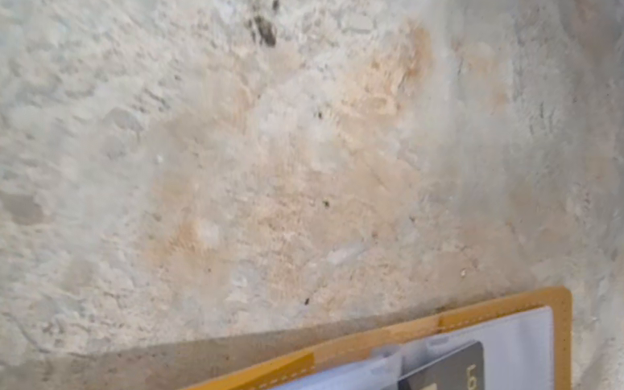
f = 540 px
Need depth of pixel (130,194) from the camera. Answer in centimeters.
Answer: Roughly 9.5 centimeters.
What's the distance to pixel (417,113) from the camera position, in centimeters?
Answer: About 14.3 centimeters from the camera.
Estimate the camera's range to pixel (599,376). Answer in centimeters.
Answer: Maybe 19.8 centimeters.
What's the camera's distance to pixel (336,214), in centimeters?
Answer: Depth: 12.4 centimeters.
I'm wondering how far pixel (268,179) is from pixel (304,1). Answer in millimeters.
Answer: I get 35 millimeters.
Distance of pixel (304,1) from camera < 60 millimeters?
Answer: No
